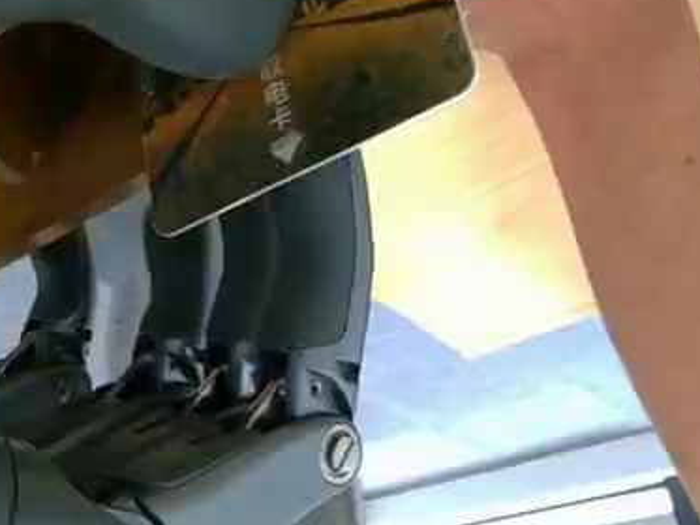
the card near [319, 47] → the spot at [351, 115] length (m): 0.011
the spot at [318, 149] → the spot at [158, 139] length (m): 0.028
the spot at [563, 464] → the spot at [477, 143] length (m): 2.890
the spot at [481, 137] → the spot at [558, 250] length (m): 0.125
